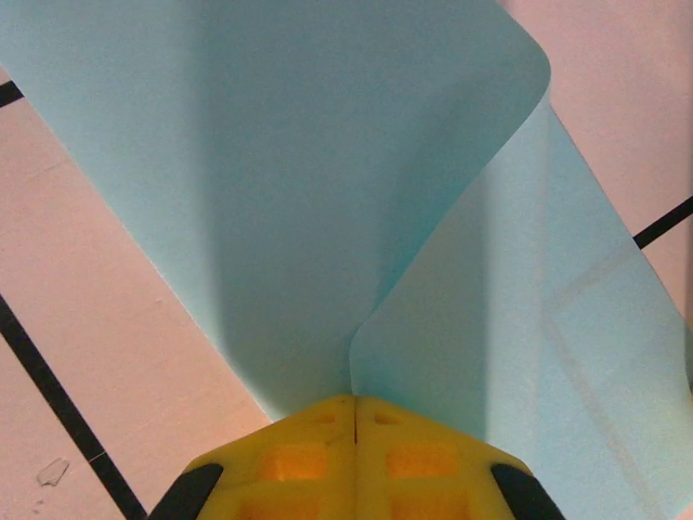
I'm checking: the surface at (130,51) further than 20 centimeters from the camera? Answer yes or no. No.
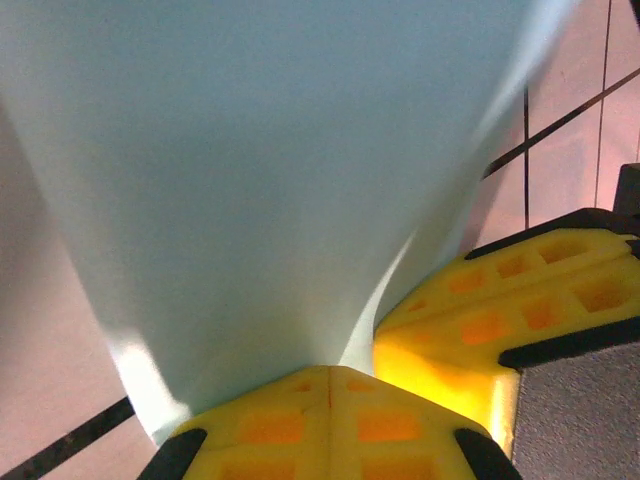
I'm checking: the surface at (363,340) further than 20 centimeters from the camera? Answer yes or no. No.
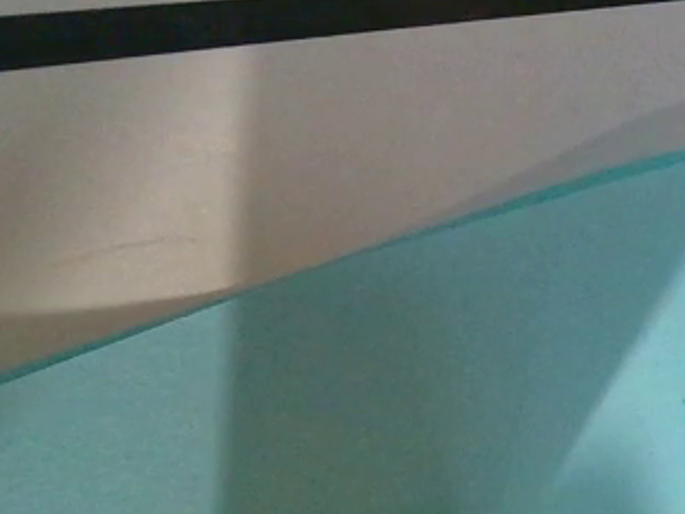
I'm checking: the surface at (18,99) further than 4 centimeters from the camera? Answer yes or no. Yes.
